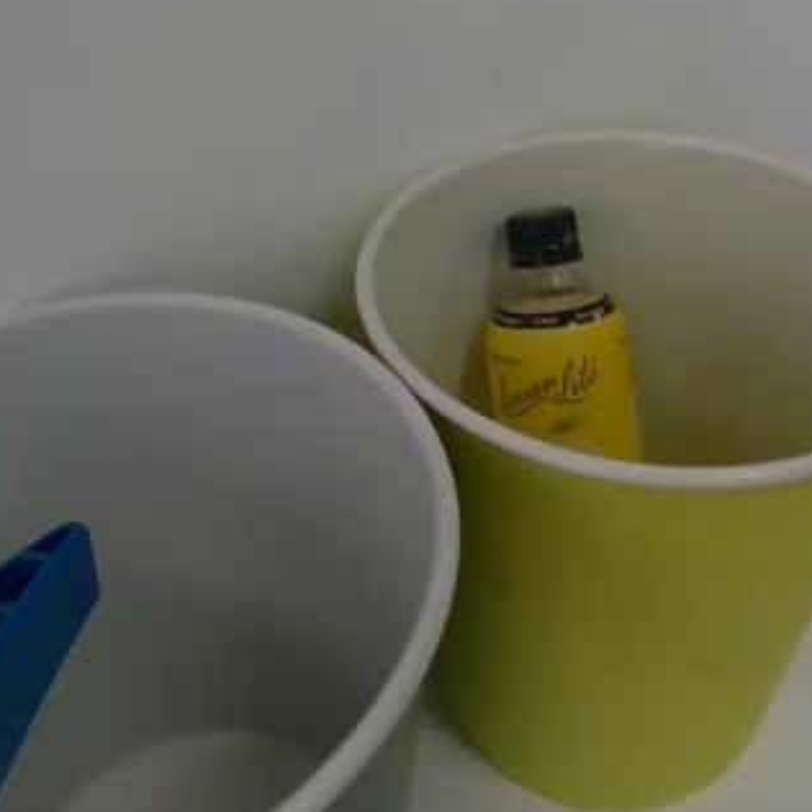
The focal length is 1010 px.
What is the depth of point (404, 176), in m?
0.41
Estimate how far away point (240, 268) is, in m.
0.39
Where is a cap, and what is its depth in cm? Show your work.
Position in the image: (538, 237)
Opposite edges: (507, 240), (576, 233)
Size in the image = sqrt((576 - 507)^2 + (240 - 233)^2) = 69 px
True size ≈ 3.0 cm
Depth = focal length * true size / size in the image = 1010 * 3.0 / 69 = 43.9 cm
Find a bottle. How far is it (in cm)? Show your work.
Position in the image: (551, 350)
Opposite edges: (487, 346), (625, 330)
Size in the image = sqrt((625 - 487)^2 + (346 - 330)^2) = 139 px
True size ≈ 6.0 cm
Depth = focal length * true size / size in the image = 1010 * 6.0 / 139 = 43.6 cm
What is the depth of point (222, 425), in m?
0.36
